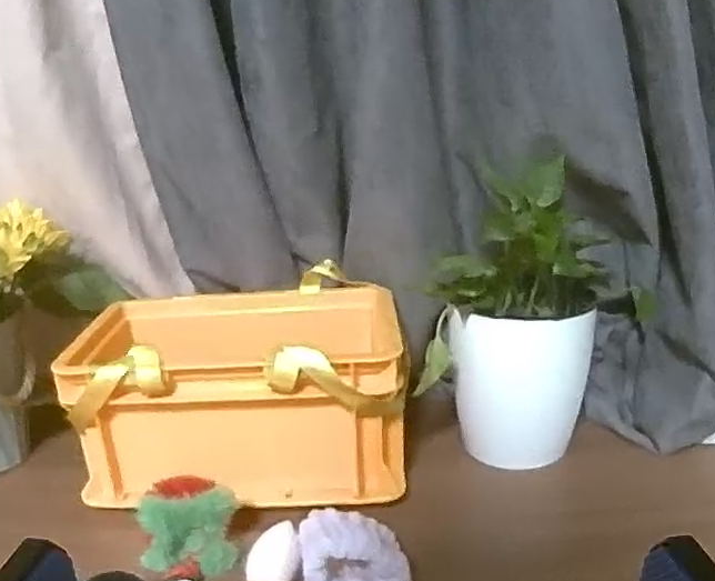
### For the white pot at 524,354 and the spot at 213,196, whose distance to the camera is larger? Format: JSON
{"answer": "spot at 213,196"}

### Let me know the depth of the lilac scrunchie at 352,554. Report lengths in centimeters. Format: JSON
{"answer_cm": 43.3}

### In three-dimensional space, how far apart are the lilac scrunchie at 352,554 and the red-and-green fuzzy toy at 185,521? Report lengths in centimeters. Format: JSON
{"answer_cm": 13.4}

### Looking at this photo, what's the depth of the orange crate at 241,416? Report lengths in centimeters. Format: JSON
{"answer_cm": 54.1}

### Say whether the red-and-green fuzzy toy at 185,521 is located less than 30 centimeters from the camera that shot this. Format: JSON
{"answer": false}

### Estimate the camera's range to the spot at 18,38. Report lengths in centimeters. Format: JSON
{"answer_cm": 62.1}

